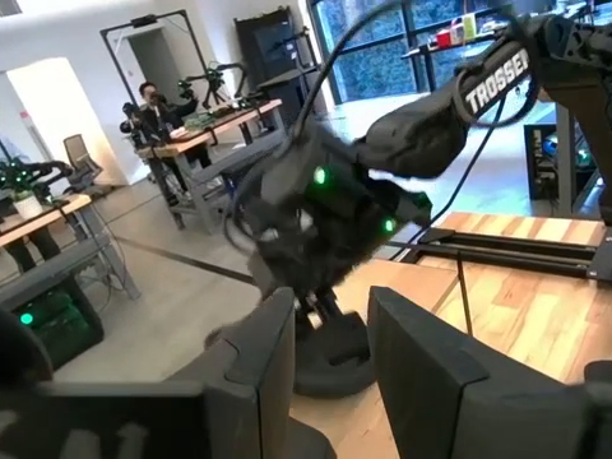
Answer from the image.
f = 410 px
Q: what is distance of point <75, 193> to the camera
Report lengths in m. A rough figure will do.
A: 2.8
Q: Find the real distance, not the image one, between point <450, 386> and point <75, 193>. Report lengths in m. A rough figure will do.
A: 3.2
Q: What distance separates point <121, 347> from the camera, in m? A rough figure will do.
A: 2.5
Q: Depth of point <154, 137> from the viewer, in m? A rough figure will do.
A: 3.7
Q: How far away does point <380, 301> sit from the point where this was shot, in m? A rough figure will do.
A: 0.1
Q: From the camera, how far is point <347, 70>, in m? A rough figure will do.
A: 5.5
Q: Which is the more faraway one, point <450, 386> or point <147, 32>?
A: point <147, 32>
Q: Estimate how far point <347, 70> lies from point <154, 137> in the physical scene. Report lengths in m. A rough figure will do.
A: 2.9
